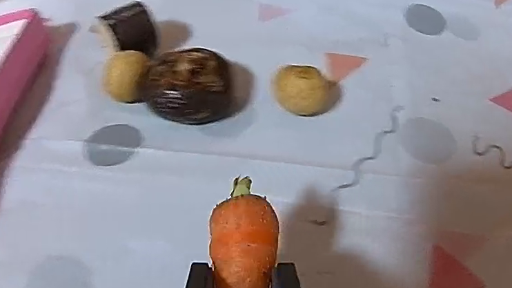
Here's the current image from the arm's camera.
If a detector's box for the small tan round fruit near (x=302, y=89) landed squarely on the dark round fruit near (x=187, y=86), is the box displaced to the right or left of where it belongs?
Left.
Moving straight from the camera at a steady speed, which of the carrot or the small tan round fruit near (x=302, y=89) would be reached later?
The small tan round fruit.
In a swap of the small tan round fruit near (x=302, y=89) and the dark round fruit near (x=187, y=86), is the dark round fruit near (x=187, y=86)'s trip across the image toward the right or left?
Right.
Does the dark round fruit near (x=187, y=86) miss out on being the less distant of it and the carrot from the lens?
Yes.
